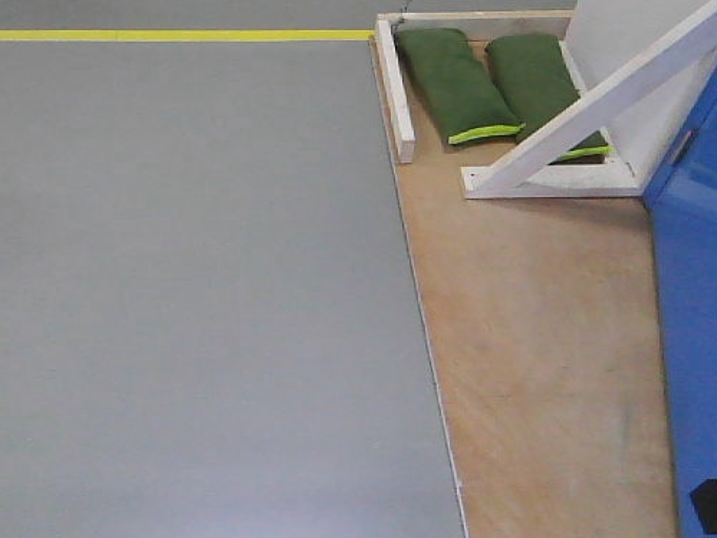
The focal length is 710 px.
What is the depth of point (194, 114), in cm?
195.7
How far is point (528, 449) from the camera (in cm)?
131.1
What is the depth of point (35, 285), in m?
1.585
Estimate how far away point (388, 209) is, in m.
1.704
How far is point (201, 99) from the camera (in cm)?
197.0
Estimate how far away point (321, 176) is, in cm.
179.3
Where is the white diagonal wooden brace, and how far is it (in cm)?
(549, 141), 158.0 cm
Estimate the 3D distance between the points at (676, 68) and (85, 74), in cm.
152.6
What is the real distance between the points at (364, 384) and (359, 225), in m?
0.420
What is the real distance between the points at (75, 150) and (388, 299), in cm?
91.1
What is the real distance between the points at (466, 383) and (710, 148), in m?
0.660
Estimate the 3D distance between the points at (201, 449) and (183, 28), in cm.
134.5
